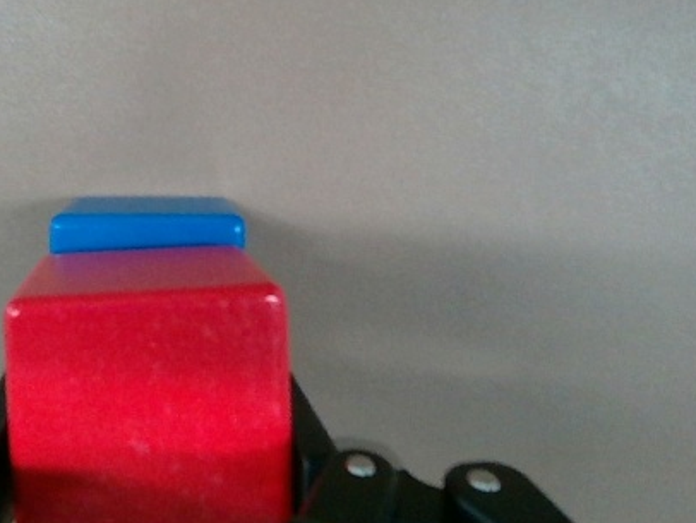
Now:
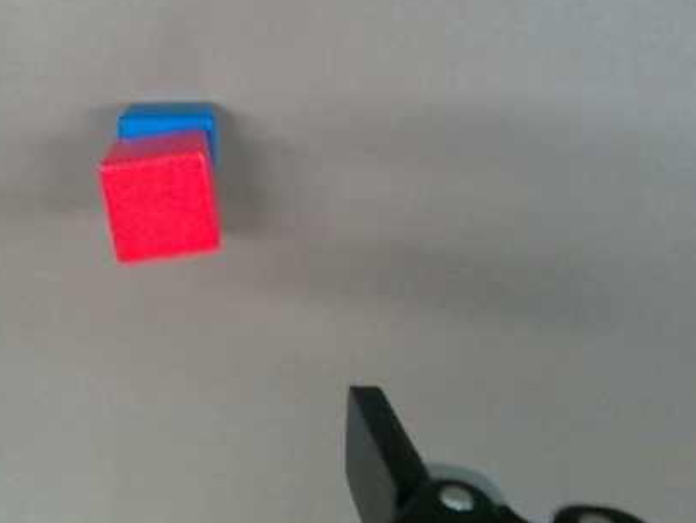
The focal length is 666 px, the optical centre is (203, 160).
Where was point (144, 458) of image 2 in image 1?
out of view
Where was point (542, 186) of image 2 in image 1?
out of view
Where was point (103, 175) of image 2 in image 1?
[9, 347]
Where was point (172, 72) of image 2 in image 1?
[153, 143]
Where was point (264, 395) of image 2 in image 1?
out of view
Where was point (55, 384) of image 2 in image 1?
out of view
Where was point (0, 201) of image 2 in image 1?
out of view
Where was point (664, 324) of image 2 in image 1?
out of view
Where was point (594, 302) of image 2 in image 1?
out of view
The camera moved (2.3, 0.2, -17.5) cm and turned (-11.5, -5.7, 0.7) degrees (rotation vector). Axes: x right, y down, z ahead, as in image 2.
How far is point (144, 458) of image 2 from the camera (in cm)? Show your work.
Same point in image 1: out of view, so can't triangulate
Depth by eye: about 45.4 cm
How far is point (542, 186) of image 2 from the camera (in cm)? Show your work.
Same point in image 1: out of view, so can't triangulate
Depth by eye: about 39.2 cm
